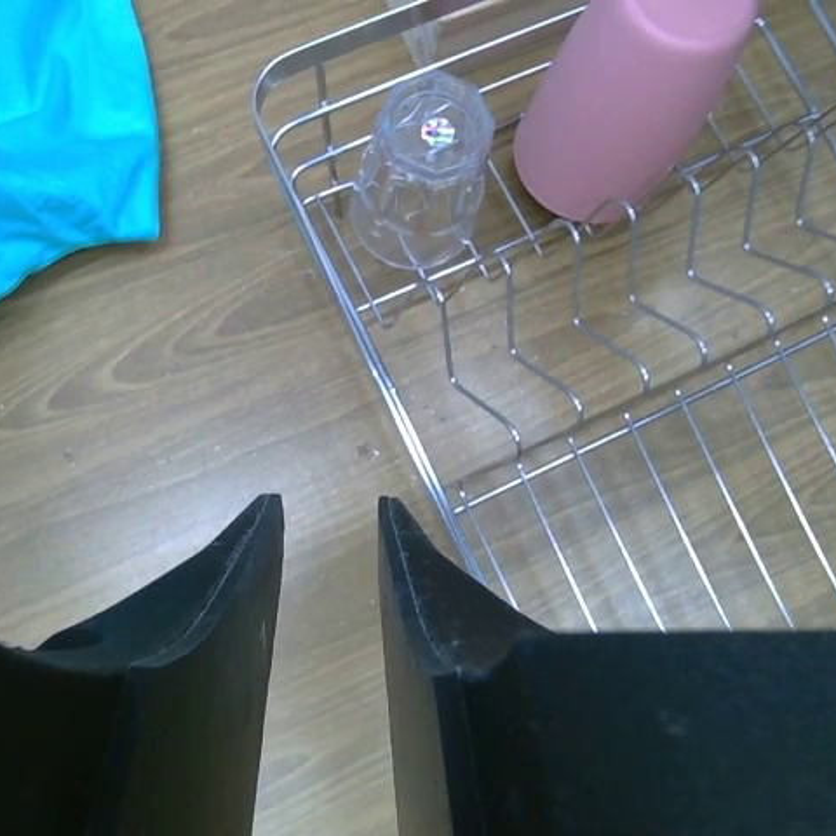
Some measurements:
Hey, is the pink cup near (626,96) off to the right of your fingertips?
Yes
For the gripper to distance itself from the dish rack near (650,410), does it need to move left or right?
Left
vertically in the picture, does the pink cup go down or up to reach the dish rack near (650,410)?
Down
